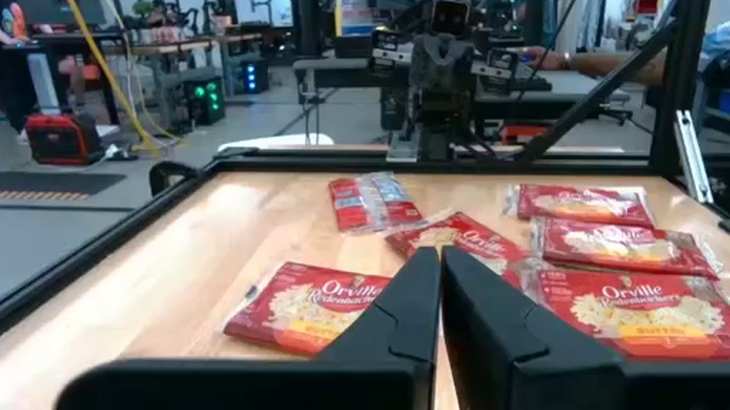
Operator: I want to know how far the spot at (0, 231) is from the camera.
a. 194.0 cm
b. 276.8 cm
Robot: b
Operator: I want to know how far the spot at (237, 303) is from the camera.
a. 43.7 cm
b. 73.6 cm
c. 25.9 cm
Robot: a
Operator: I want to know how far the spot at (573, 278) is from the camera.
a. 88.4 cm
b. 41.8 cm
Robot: b
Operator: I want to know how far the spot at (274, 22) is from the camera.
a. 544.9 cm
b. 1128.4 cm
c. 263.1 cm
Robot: a
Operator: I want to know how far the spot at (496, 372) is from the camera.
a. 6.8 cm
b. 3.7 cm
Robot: a
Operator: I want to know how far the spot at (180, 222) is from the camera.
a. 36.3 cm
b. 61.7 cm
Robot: b
